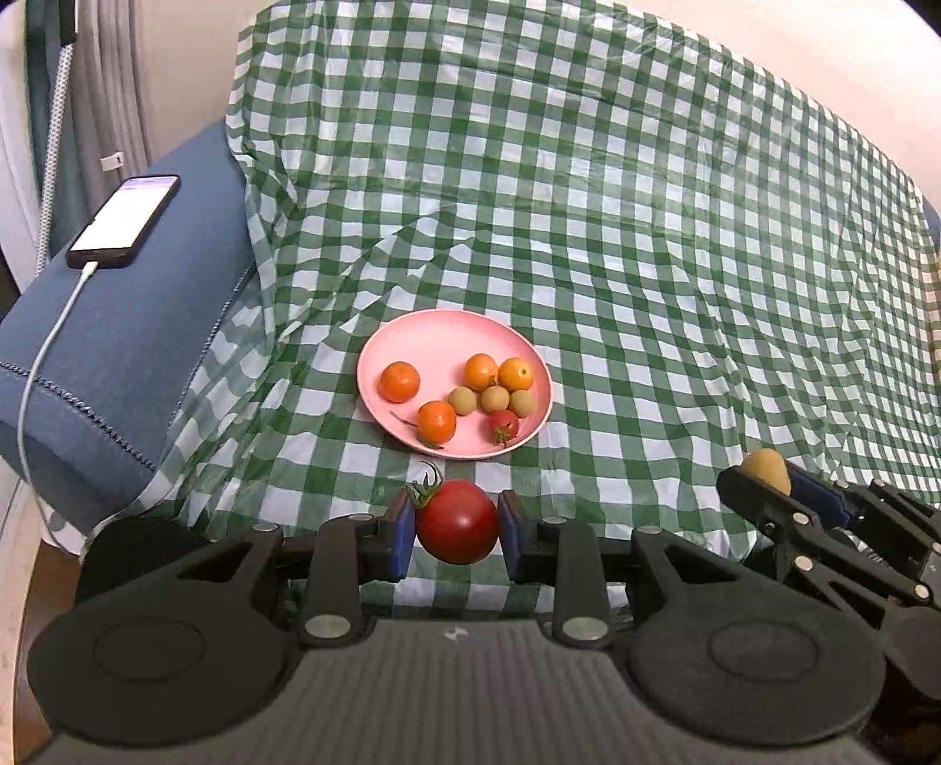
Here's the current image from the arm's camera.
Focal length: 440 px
Q1. Set the gripper width for the pink plate: how wide is it? Tell me briefly.
A1. roughly 7.7 in

Q2. Find the depth of the brown-yellow fruit at (x=763, y=463). Tell me briefly.
A2. 6.2 in.

Q3. Please report the distance between the lens and the pink plate. Tell me briefly.
A3. Estimated at 18.9 in.

Q4. What is the true 3D distance from the green checked cloth at (x=713, y=264) to the pink plate at (x=436, y=341)? Tell me briefly.
A4. Roughly 21.1 in in a straight line.

